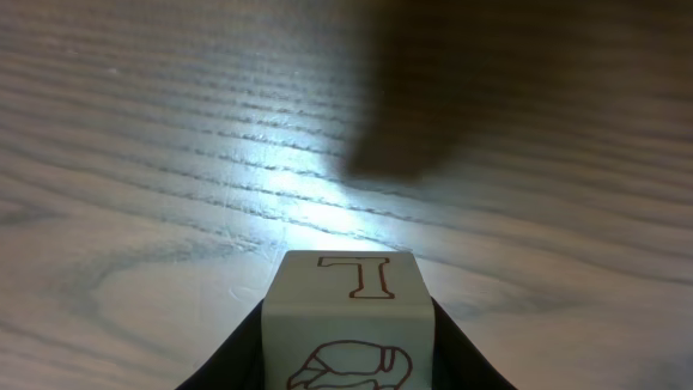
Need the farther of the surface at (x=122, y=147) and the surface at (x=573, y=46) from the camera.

The surface at (x=122, y=147).

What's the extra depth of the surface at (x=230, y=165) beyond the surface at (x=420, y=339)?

About 5.1 cm.

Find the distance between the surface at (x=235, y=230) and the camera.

About 13.8 cm.

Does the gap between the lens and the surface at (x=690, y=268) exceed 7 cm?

Yes.

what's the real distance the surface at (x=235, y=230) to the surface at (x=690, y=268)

About 15.1 cm.

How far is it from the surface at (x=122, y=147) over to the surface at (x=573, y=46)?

About 13.8 cm.

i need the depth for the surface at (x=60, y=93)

About 12.1 cm.

